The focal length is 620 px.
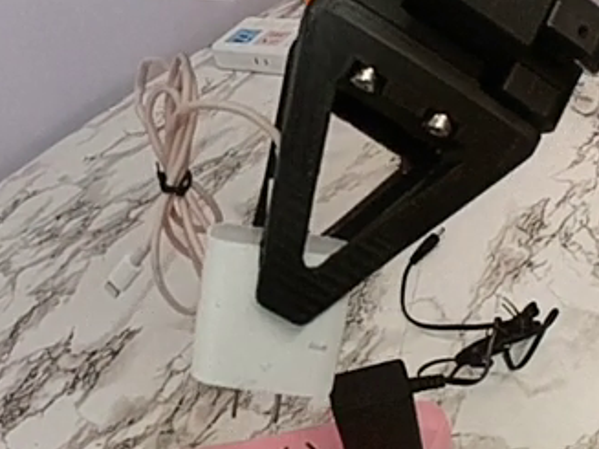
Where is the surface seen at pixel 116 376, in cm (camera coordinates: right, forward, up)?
(-12.2, 39.6, -10.3)

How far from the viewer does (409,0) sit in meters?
0.14

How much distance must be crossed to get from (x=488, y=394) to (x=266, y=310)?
0.696ft

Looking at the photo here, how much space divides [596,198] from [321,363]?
327 mm

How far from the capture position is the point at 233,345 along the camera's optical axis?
167 mm

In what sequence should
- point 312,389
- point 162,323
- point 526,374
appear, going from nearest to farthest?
point 312,389
point 526,374
point 162,323

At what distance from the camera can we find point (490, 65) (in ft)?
0.47

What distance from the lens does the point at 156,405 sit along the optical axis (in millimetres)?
372

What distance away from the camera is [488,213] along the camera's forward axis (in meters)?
0.43

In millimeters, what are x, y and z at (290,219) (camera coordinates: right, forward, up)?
(-2, 155, 1)

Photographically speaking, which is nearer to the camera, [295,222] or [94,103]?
[295,222]

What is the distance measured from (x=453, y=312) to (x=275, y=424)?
12.8cm

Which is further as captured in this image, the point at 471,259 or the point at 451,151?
the point at 471,259

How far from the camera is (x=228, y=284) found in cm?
16.5

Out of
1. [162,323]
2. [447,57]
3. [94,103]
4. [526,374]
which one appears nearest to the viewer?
[447,57]

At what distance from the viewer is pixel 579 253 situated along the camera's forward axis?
1.262 ft

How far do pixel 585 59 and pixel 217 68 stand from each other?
2.014ft

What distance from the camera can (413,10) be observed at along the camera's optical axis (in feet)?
0.46

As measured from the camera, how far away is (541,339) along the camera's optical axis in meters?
0.32

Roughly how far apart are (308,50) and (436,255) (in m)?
0.29

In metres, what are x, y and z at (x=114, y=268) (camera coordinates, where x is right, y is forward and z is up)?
(-0.146, 0.477, -0.036)

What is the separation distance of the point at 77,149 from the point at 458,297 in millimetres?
442

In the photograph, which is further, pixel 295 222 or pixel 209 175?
pixel 209 175
